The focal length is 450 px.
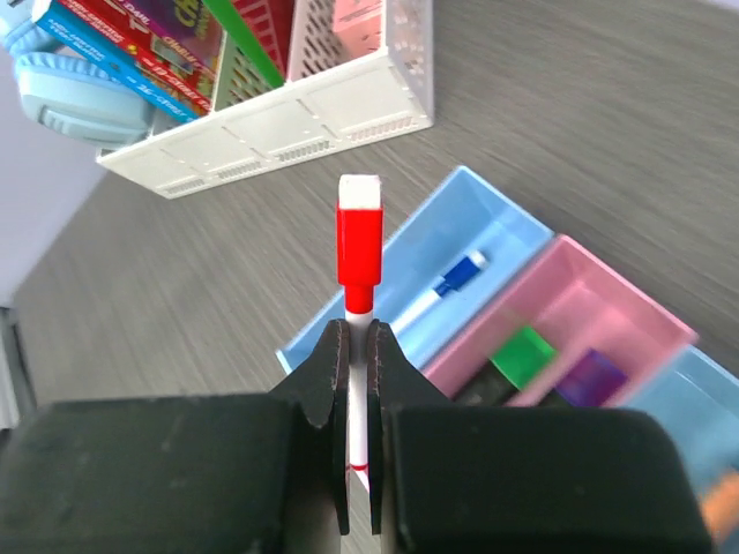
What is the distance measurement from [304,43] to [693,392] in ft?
1.163

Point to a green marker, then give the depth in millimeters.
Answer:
(525, 352), 273 millimeters

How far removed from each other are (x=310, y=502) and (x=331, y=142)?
37.3 cm

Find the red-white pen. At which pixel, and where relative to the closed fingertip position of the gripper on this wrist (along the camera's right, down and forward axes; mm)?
(359, 247), offset (0, -26, -22)

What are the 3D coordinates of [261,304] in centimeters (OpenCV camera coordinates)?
(-9.9, 2.5, 41.0)

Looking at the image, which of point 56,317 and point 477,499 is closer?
point 477,499

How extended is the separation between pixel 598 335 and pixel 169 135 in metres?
0.376

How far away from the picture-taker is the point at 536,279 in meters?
0.242

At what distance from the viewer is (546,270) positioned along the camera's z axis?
24.3 cm

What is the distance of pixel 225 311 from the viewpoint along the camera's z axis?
429 millimetres

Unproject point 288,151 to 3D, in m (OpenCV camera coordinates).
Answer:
(-0.077, -0.115, 0.418)

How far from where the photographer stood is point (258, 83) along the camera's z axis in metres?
0.426

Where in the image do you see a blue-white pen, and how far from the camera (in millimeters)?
(445, 290), 321 millimeters

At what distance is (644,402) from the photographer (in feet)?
0.814

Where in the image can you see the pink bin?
(629, 305)

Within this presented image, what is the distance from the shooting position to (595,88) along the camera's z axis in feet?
1.041

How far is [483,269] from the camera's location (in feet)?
1.037

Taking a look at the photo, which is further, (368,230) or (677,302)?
(677,302)

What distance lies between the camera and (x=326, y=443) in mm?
77

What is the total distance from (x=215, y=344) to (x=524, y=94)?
0.342 m
